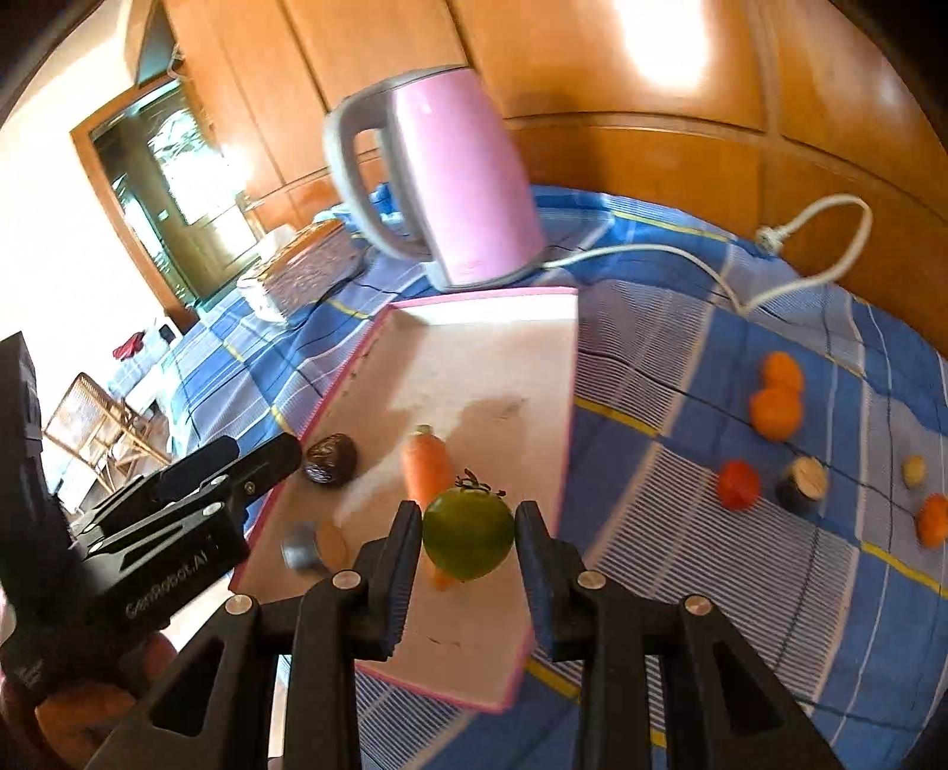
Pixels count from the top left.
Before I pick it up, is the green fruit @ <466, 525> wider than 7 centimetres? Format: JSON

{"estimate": false}

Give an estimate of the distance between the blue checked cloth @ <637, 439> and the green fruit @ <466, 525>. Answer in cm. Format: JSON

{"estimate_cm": 14.8}

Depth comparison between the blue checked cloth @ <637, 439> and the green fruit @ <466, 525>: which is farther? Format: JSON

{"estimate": "blue checked cloth"}

